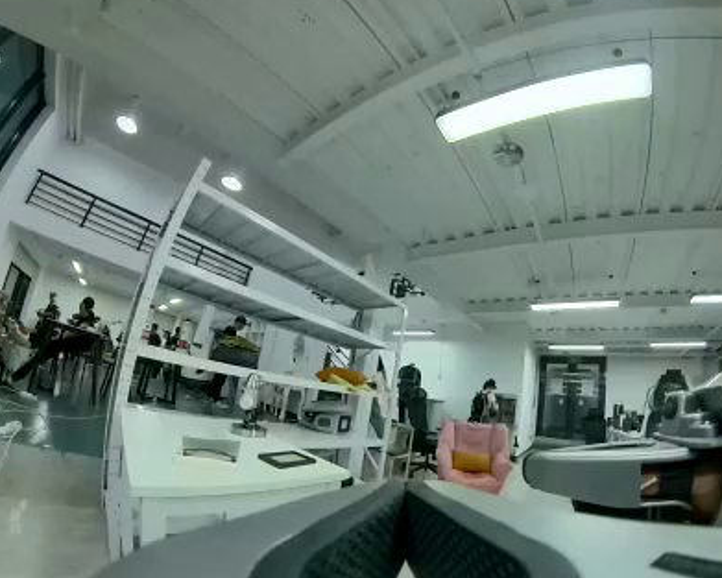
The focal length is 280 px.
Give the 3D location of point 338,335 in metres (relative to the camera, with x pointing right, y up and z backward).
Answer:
(-0.174, -0.350, -2.128)

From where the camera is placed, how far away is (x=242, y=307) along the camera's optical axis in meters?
1.906

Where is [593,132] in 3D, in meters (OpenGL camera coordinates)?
(1.529, 1.169, -1.447)

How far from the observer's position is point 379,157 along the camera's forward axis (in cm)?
232.3

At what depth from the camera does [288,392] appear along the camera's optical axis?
14.359 feet

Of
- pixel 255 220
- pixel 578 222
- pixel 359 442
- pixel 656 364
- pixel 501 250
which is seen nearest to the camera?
pixel 255 220

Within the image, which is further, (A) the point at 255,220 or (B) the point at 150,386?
(B) the point at 150,386

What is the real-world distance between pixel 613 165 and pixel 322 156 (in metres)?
2.383

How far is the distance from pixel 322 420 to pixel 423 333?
11.924 ft

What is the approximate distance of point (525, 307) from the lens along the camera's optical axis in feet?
13.170

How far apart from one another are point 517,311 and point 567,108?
11.650 ft

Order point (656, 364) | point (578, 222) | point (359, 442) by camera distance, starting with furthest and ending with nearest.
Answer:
point (656, 364) > point (578, 222) > point (359, 442)

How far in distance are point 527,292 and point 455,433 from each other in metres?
2.717

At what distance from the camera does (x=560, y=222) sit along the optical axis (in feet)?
7.732

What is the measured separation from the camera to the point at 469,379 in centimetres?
468.5

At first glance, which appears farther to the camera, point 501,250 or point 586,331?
point 586,331

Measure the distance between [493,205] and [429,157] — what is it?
2.657 ft

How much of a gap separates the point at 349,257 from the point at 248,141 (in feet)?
11.432

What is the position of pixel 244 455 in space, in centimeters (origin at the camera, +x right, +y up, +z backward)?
(-38.0, -50.1, -75.8)

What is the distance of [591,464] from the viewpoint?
102mm

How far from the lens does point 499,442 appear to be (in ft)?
6.569

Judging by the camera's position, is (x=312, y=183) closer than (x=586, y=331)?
Yes

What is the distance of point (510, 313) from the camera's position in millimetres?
4150
